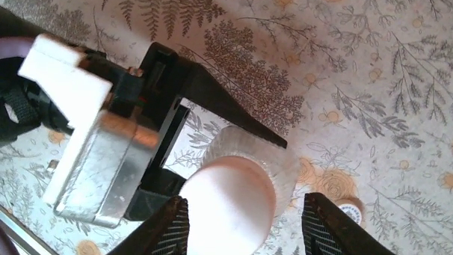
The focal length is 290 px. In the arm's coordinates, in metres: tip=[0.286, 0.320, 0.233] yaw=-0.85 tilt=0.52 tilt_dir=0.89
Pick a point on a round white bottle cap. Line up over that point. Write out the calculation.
Round white bottle cap: pixel (229, 194)
Where the gripper would land: (250, 194)
Error right in the image ~ -0.009 m
Error up in the image ~ 0.001 m
Image right, in the arm's axes = (cos(yaw), sin(yaw)) = (cos(-0.85), sin(-0.85)) = (0.660, -0.751)
Image up, in the arm's axes = (-sin(yaw), cos(yaw)) = (0.751, 0.660)
Move = error right * image right + error up * image up = -0.009 * (0.660, -0.751) + 0.001 * (0.751, 0.660) = (-0.005, 0.007) m
Goal = tip + move = (0.286, 0.320) + (-0.005, 0.007) = (0.281, 0.327) m
Length of the move = sqrt((-0.005)**2 + 0.007**2) = 0.009 m
Lined up before moving (within 0.02 m)? 0.009 < 0.02, so yes
